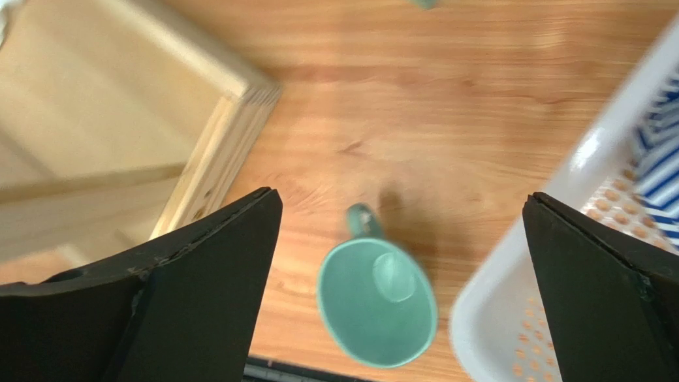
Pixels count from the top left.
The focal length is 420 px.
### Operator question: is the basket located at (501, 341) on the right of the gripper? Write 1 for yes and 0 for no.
1

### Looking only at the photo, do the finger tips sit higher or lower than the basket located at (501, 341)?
higher

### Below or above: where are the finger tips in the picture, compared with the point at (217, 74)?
below

